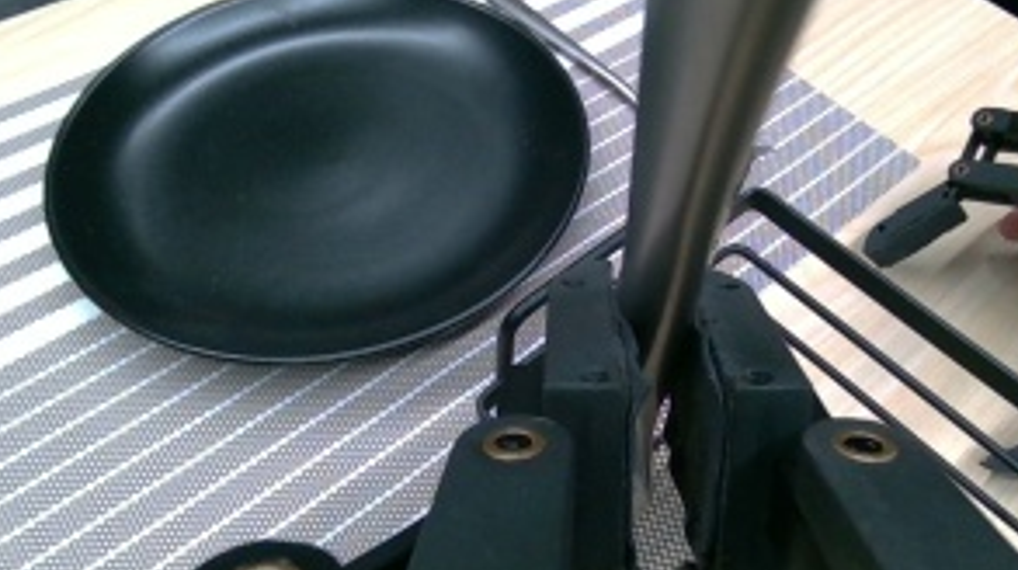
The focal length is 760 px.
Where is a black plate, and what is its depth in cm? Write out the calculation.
Position in the image: (321, 161)
Edges: (50, 170), (585, 170)
Span in the image = 585 - 50 = 535 px
Physical span ≈ 20.6 cm
Depth = focal length · physical span / span in the image = 760 · 20.6 / 535 = 29.3 cm
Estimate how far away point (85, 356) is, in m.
0.27
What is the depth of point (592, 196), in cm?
32.9
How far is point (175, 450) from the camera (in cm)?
25.6
